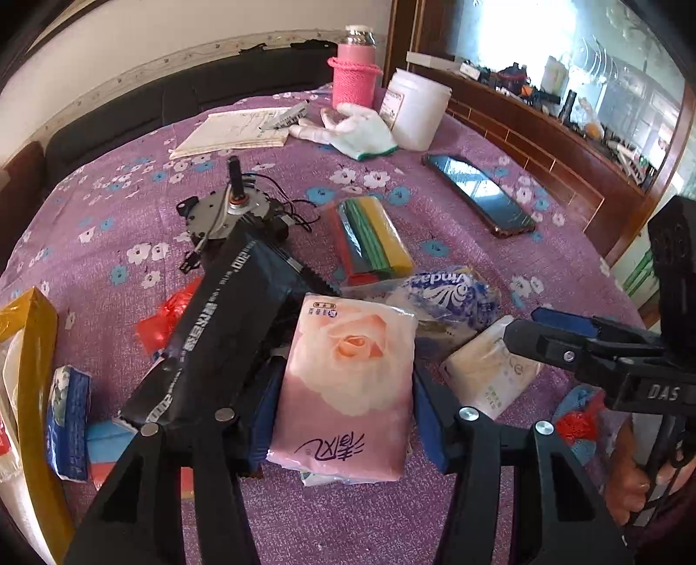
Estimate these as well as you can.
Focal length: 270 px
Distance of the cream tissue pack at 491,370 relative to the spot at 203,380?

around 149 mm

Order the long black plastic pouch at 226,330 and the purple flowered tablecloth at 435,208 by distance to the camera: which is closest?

the long black plastic pouch

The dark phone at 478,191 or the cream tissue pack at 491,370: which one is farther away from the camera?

the dark phone

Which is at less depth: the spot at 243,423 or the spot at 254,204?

the spot at 243,423

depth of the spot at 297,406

around 92 mm

